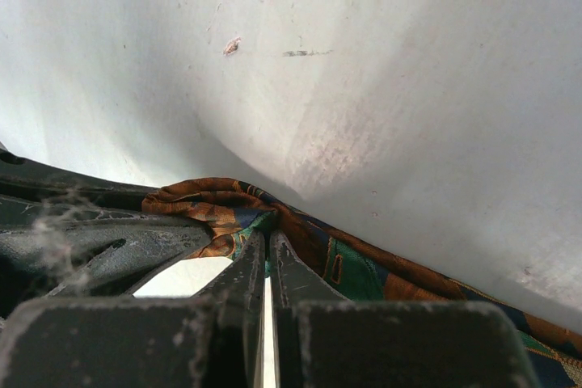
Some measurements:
Q1. Is the fabric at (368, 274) less than 7 centimetres from the gripper's fingertips? Yes or no?
A1. Yes.

